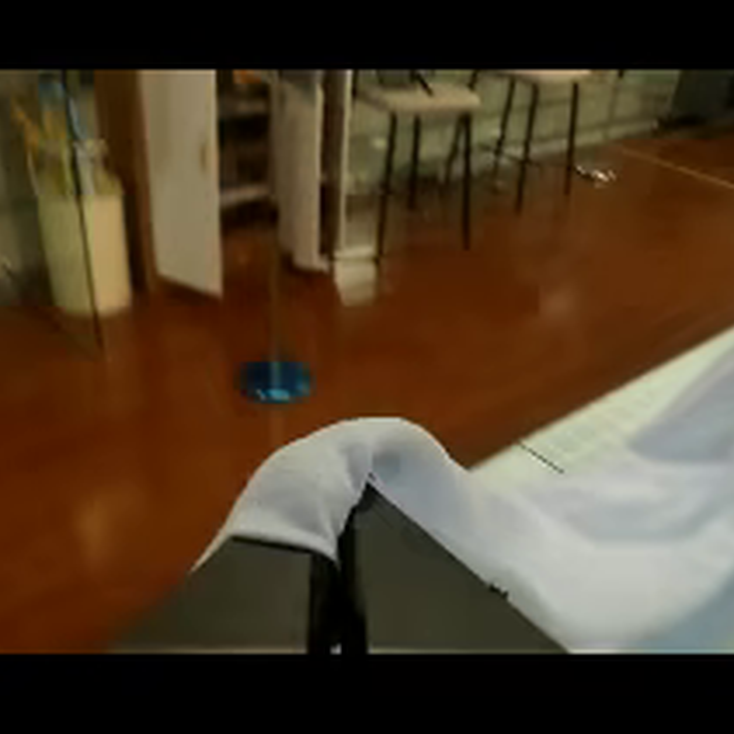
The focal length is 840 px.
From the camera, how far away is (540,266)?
371.3 centimetres

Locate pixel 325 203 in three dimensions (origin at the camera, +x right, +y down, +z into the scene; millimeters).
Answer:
(-170, -667, 3413)

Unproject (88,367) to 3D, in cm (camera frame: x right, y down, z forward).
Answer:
(-86.6, 0.0, 258.1)

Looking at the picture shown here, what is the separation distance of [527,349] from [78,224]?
159.5cm

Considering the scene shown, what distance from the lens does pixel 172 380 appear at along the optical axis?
2565 mm

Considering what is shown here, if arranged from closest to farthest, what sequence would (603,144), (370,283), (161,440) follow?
1. (161,440)
2. (370,283)
3. (603,144)

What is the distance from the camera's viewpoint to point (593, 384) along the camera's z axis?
9.395ft

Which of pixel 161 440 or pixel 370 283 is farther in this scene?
pixel 370 283

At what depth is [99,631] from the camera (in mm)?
1714

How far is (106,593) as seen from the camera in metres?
1.804

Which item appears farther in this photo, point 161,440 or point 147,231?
point 147,231

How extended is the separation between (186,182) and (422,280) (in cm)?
113.2

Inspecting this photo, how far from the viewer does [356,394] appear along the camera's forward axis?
8.652ft

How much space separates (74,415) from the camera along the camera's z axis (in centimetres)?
235.5

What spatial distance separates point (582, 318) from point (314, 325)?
1.076 meters

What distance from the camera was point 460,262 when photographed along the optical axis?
3.654 metres

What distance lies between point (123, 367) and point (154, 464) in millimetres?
515

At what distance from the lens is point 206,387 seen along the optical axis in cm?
255.2

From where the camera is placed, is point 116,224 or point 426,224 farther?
point 426,224

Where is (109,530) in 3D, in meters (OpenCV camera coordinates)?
(-0.614, 0.391, 1.975)

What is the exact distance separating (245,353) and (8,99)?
1066mm

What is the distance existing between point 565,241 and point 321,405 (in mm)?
1941

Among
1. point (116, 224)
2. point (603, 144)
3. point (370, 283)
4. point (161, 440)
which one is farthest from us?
point (603, 144)
